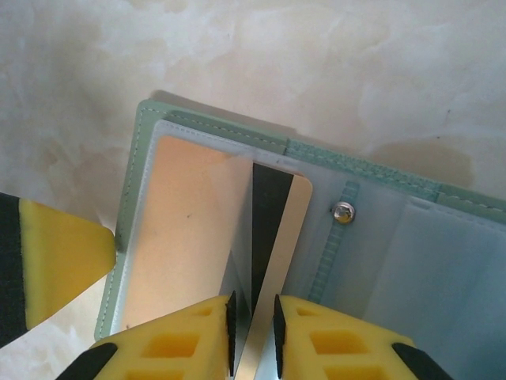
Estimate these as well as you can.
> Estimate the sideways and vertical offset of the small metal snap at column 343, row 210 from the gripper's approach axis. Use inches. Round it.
1 in right, 1 in up
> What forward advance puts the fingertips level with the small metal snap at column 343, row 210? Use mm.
10 mm
